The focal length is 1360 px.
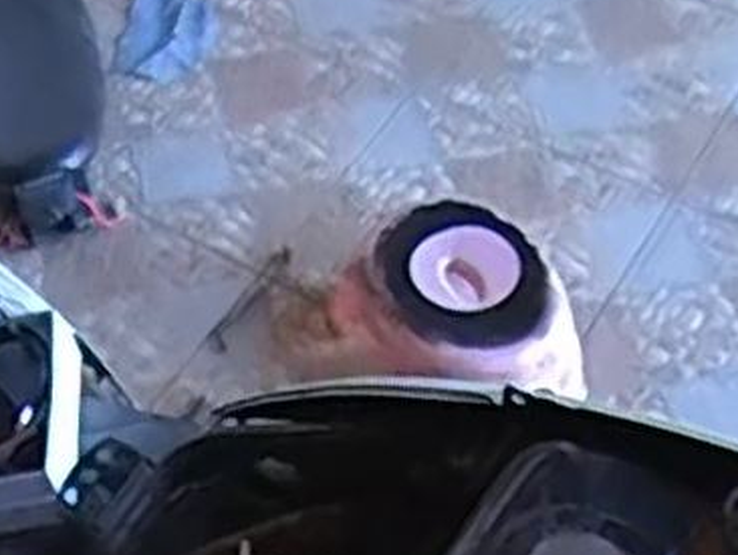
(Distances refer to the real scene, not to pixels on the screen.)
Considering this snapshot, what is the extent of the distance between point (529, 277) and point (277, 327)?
36.0cm

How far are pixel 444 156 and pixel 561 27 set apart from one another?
0.382 meters

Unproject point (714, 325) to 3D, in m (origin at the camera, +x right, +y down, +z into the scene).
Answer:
(0.455, 0.065, 1.835)

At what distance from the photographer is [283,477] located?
105.4cm

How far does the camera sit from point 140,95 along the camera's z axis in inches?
80.65

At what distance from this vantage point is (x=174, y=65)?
2.118 meters

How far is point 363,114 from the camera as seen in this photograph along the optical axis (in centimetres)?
208.2

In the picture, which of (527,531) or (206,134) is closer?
(527,531)

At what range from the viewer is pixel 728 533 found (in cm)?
75.5

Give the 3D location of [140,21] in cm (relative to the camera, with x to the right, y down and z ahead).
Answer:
(-37.0, -41.4, 219.9)

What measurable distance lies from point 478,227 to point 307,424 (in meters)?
0.728

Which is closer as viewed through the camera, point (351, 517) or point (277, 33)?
point (351, 517)

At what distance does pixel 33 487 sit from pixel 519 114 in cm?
111.1

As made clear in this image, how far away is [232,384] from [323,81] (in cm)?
61.0

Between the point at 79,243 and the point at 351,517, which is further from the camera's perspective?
the point at 79,243

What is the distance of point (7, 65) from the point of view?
6.161 feet

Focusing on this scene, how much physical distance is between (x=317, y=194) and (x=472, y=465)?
1027 mm

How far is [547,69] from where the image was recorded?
2201 millimetres

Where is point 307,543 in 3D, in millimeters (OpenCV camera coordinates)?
(-46, 201, 1019)

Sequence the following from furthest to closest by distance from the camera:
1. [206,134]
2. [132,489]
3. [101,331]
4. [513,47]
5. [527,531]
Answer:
1. [513,47]
2. [206,134]
3. [101,331]
4. [132,489]
5. [527,531]

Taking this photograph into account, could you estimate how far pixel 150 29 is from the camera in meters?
2.184

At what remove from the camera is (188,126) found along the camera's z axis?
2033 mm

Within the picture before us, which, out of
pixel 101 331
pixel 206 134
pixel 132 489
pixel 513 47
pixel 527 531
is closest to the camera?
pixel 527 531
